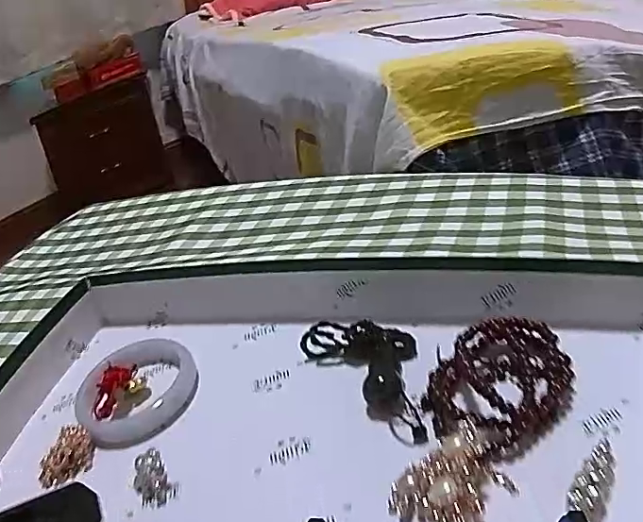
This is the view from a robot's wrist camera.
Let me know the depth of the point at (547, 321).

Roughly 260mm

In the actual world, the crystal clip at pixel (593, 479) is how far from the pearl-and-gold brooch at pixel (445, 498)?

Roughly 56mm

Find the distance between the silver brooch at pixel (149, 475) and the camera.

Roughly 228mm

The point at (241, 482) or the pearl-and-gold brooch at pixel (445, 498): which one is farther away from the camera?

The point at (241, 482)

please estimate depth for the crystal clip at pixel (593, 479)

Roughly 175mm

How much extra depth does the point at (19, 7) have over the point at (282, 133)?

Roughly 1144mm

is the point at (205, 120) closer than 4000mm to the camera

Yes

